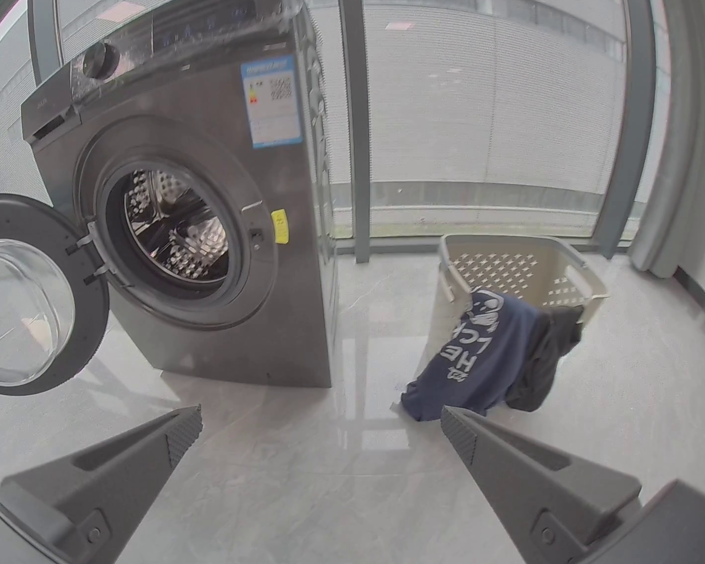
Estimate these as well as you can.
The navy shirt near 479,357 or the spot at pixel 208,342, farther from camera? Answer: spot at pixel 208,342
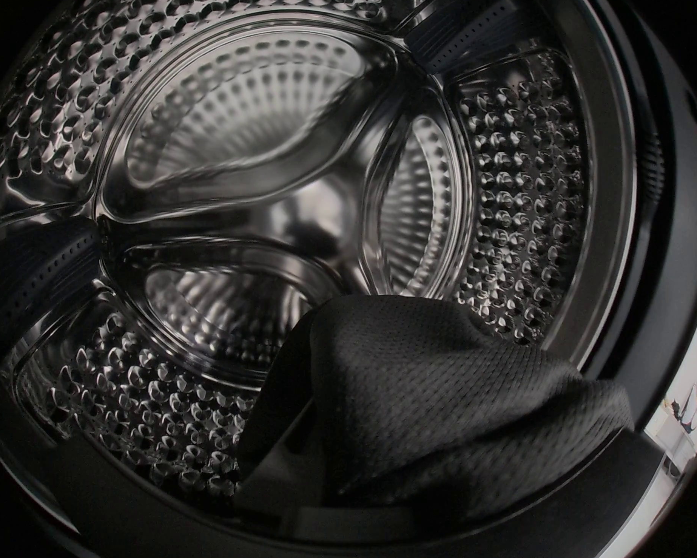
The spot at pixel 207,275 or the drum near 235,140, farther from camera? Answer: spot at pixel 207,275
